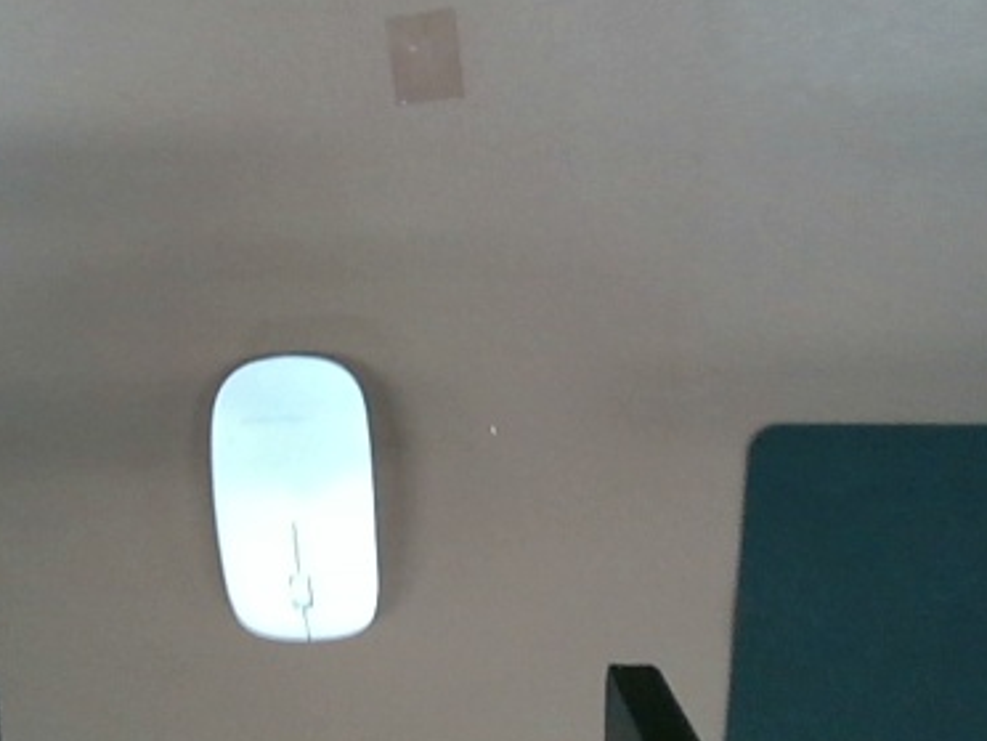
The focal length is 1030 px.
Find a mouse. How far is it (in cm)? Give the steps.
Position in the image: (293, 500)
Edges: (285, 357), (302, 641)
Span in pixels = √((302 − 285)² + (641 − 357)²) = 285 px
Physical span ≈ 11.0 cm
Distance from the camera = focal length × physical span ÷ span in pixels = 1030 × 11.0 ÷ 285 = 39.8 cm
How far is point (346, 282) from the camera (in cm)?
37.1
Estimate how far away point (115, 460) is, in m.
0.39
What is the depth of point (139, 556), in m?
0.40
